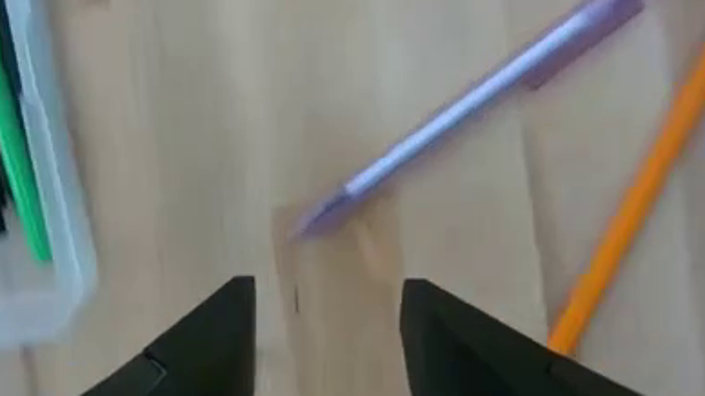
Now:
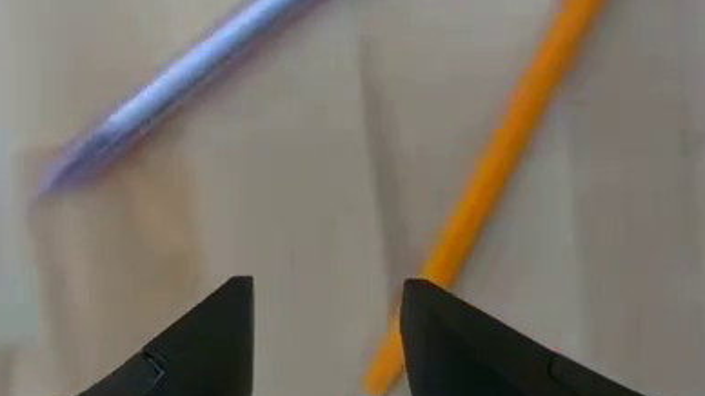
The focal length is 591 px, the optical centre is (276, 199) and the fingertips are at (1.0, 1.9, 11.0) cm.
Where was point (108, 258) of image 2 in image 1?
[337, 290]
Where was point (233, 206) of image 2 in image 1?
[431, 251]
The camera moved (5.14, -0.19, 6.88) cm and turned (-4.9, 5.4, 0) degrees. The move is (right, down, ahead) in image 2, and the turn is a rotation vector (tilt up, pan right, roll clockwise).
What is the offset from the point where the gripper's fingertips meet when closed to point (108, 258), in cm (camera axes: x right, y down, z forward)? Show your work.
Same point in image 1: (337, 290)
Lens distortion: small
Without the rotation = (337, 290) rotated by (4.9, -5.4, 0) degrees = (281, 238)
Shift in x = 281 − 108 = 173 px
Pixels from centre = 281 − 276 = 5 px
Depth = (focal length × move right − pixels from centre × move ahead) / shift = (591 × 5.14 − 5 × 6.88) / 173 = (3037.74 − 34.4) / 173 = 3003.34 / 173 = 17.4 cm
Right of the camera = (x − centre x) × depth / focal length = (108 − 276) × 17.4 / 591 = -4.9 cm
Down from the camera = (y − centre y) × depth / focal length = (258 − 199) × 17.4 / 591 = 1.7 cm
From the fingertips = (right, down, depth) − fingertips = (-4.9, 1.7, 17.4) − (1.0, 1.9, 11.0) = (-5.9, -0.2, 6.4) cm
Would closing now pinch that exact spot? no
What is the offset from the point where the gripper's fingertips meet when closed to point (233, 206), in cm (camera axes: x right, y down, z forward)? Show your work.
Same point in image 1: (431, 251)
Lens distortion: small
Without the rotation = (431, 251) rotated by (4.9, -5.4, 0) degrees = (372, 200)
Shift in x = 372 − 233 = 139 px
Pixels from centre = 372 − 276 = 96 px
Depth = (focal length × move right − pixels from centre × move ahead) / shift = (591 × 5.14 − 96 × 6.88) / 139 = (3037.74 − 660.48) / 139 = 2377.26 / 139 = 17.1 cm
Right of the camera = (x − centre x) × depth / focal length = (233 − 276) × 17.1 / 591 = -1.2 cm
Down from the camera = (y − centre y) × depth / focal length = (206 − 199) × 17.1 / 591 = 0.2 cm
From the fingertips = (right, down, depth) − fingertips = (-1.2, 0.2, 17.1) − (1.0, 1.9, 11.0) = (-2.2, -1.7, 6.1) cm
Would closing now pinch that exact spot? no
